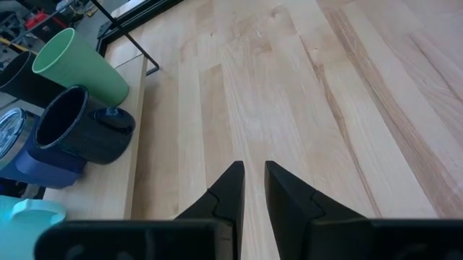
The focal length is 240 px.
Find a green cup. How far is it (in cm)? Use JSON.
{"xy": [69, 63], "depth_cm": 33.3}
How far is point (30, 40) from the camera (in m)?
3.653
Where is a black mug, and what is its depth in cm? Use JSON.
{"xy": [84, 128], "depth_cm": 30.4}
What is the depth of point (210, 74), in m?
0.427
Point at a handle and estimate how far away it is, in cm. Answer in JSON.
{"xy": [114, 114], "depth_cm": 31.0}
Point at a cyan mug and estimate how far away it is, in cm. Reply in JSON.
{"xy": [30, 216], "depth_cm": 29.5}
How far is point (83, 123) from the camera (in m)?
0.302
